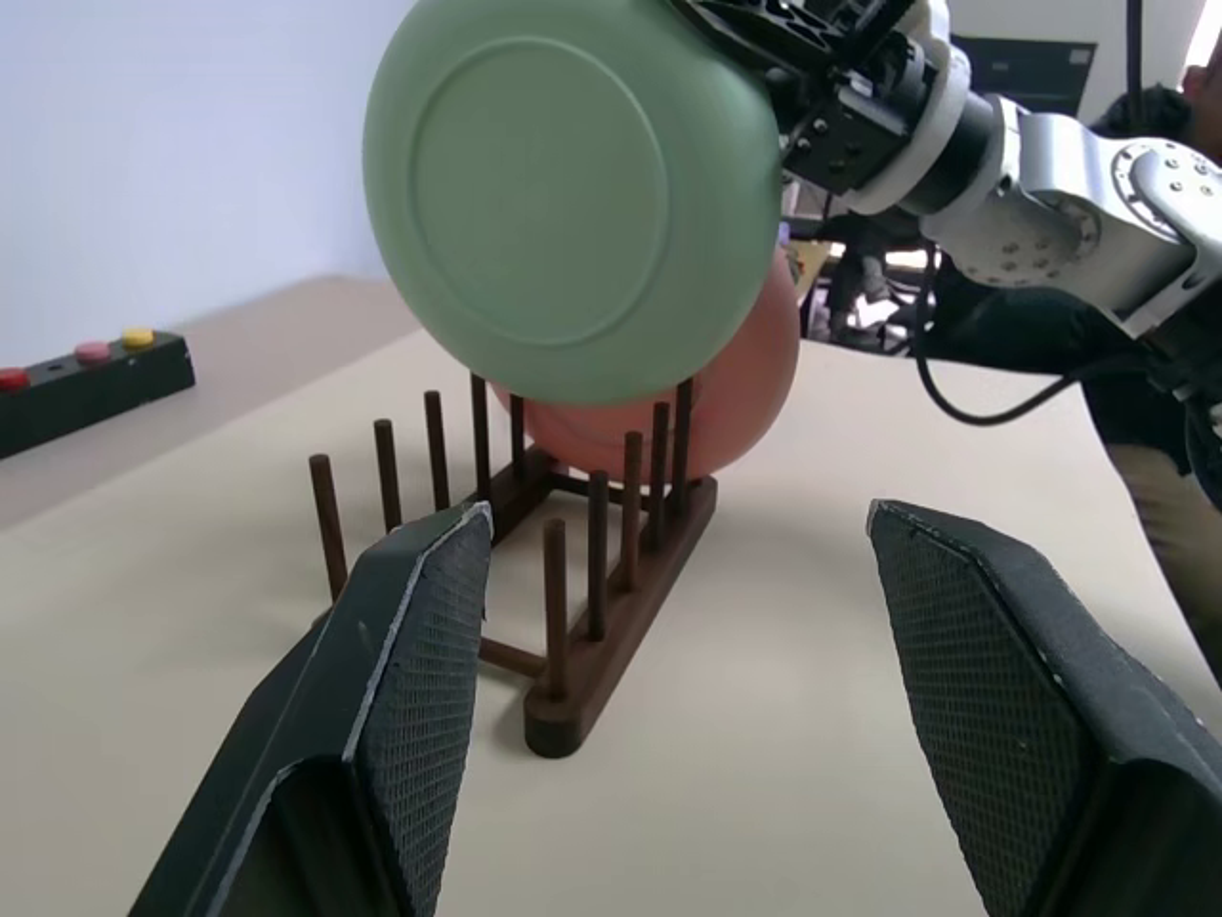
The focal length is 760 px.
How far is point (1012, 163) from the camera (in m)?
0.291
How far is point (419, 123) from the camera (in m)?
0.281
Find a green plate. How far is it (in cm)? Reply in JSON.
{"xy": [575, 167], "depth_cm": 27.2}
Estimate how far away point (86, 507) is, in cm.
42.7
